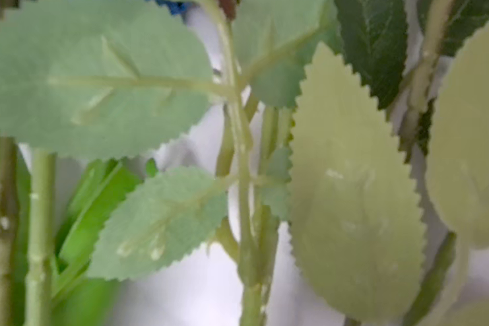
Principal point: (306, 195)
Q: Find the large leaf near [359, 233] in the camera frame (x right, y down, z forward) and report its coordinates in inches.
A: (0.5, 0.4, 3.7)
